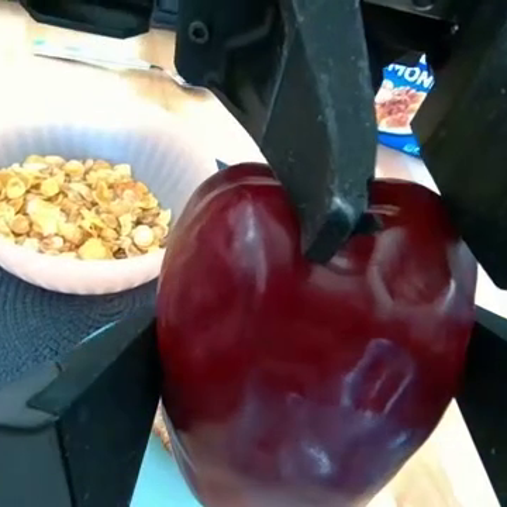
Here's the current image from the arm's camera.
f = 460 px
finger-to-red apple located at (314, 351) gap:
0.031 metres.
